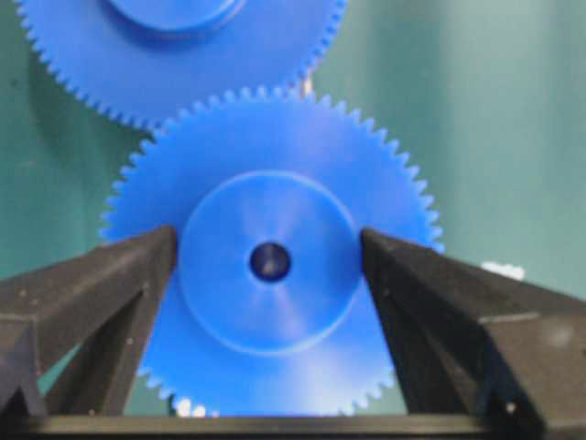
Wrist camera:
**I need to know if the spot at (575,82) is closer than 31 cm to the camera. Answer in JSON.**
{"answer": true}

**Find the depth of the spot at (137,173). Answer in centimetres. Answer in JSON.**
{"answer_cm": 17.0}

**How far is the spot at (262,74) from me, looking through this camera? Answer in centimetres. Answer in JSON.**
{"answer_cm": 17.1}

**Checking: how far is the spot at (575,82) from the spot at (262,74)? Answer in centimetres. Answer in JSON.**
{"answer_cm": 14.0}

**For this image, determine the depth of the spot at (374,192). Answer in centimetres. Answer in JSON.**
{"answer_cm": 15.2}

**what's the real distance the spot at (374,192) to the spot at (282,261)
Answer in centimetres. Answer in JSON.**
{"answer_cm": 3.0}

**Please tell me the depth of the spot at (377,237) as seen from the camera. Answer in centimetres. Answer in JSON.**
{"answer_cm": 15.1}

